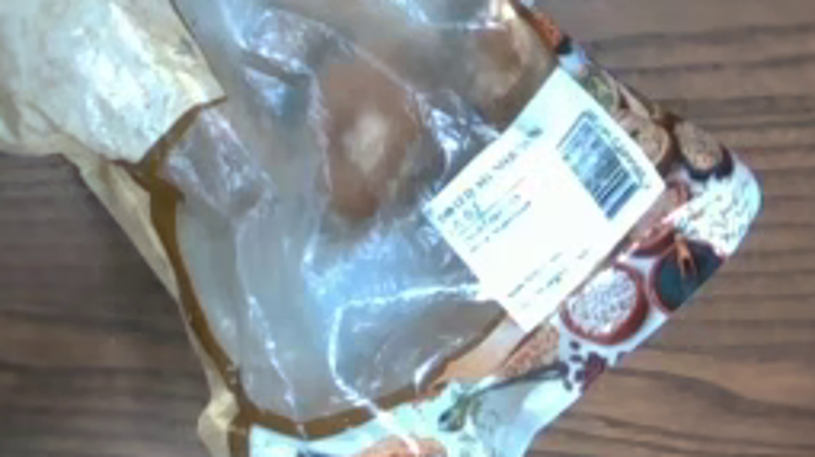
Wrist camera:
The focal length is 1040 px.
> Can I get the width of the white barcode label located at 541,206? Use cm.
Around 4.7 cm, I'd say.
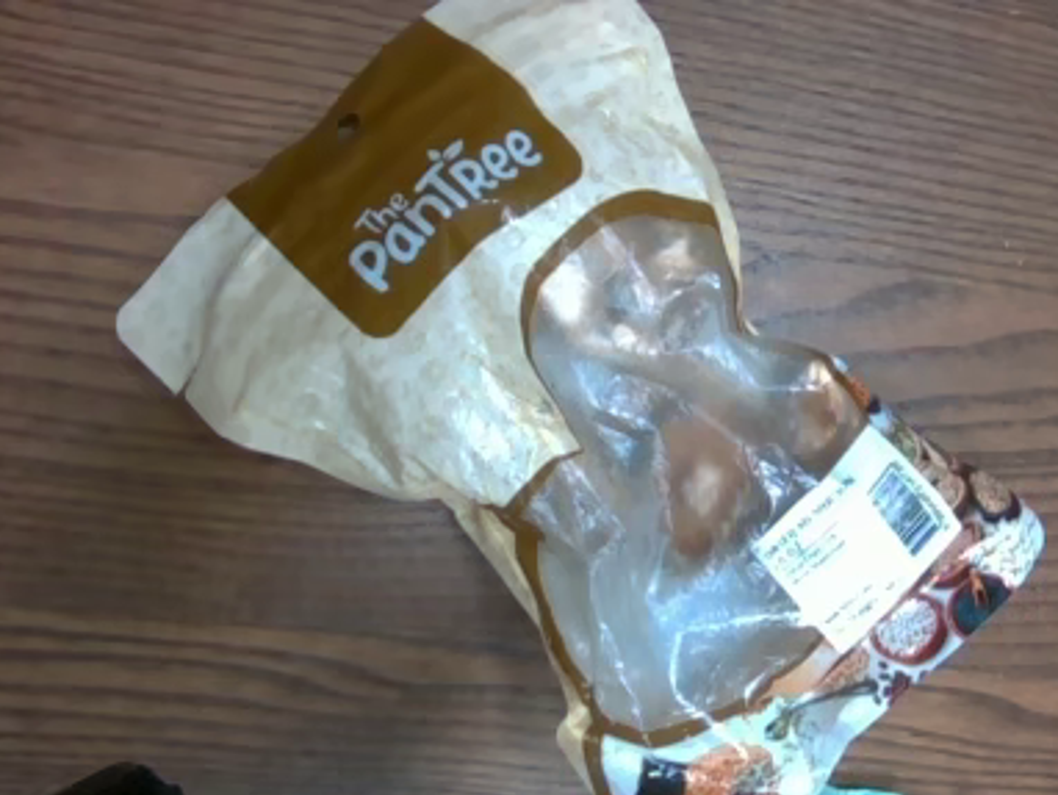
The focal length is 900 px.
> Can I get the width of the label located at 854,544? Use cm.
Around 4.7 cm, I'd say.
